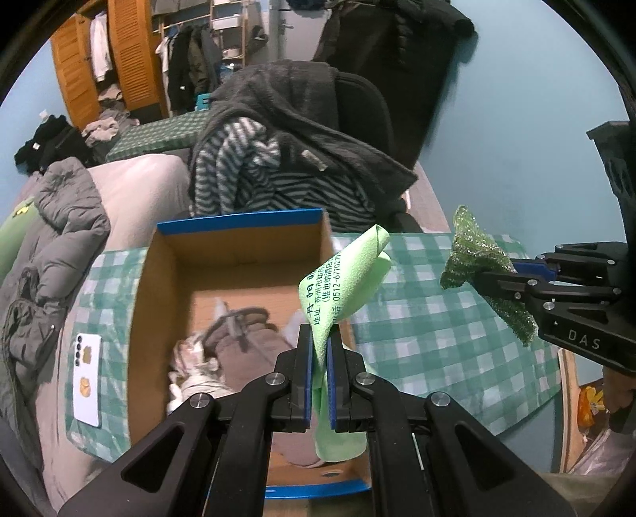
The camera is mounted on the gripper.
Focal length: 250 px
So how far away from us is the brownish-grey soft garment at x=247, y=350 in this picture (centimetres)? 25.9cm from the camera.
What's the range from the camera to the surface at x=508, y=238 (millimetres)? That's 456mm.
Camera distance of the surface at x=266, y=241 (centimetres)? The surface at x=266, y=241 sits about 32.7cm away.
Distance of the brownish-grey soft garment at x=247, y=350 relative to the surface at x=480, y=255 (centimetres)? roughly 24.7cm
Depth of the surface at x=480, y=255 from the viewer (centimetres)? It's about 13.2cm away.
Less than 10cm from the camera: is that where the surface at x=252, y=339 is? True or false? False.
